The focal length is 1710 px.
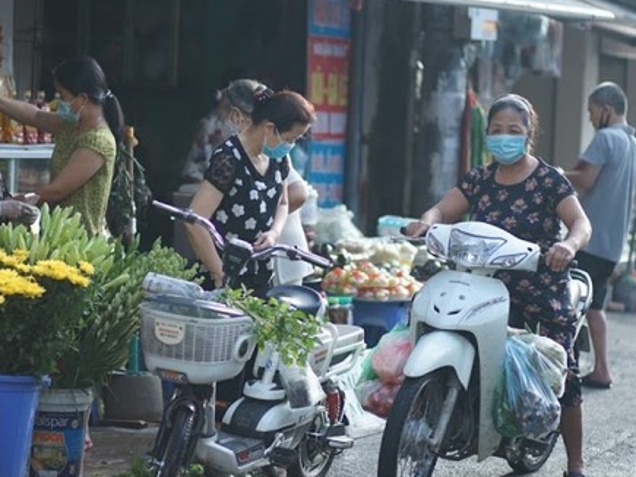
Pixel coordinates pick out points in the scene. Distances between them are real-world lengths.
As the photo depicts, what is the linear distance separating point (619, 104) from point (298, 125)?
390 cm

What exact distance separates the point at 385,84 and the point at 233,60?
66.9 inches

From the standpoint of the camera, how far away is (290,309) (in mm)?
7220

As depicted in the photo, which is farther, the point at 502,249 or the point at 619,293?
the point at 619,293

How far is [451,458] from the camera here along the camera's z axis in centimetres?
788

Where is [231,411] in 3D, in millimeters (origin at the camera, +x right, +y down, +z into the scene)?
(-369, 742, 7326)

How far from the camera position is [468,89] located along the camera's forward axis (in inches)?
596

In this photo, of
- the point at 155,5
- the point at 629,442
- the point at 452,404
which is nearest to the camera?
the point at 452,404

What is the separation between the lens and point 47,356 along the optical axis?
23.2 feet

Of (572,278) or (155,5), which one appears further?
(155,5)

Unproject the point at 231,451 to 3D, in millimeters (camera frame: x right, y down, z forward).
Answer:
(-357, 880, 7084)

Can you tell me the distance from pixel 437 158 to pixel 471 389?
23.6 feet

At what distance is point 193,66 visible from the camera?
1382cm

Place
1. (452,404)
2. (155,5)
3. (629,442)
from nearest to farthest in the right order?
(452,404) < (629,442) < (155,5)

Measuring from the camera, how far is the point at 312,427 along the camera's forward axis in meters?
7.72

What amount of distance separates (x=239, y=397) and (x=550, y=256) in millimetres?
1535

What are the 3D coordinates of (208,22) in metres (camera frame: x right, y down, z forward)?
(-0.89, -1.75, 13.80)

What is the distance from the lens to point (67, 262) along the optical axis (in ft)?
23.6

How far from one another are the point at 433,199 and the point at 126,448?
22.3ft

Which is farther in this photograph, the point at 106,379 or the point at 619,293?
the point at 619,293

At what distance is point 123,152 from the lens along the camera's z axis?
984 cm

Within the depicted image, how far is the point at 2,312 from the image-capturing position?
6936 mm

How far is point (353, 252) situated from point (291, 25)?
2870mm
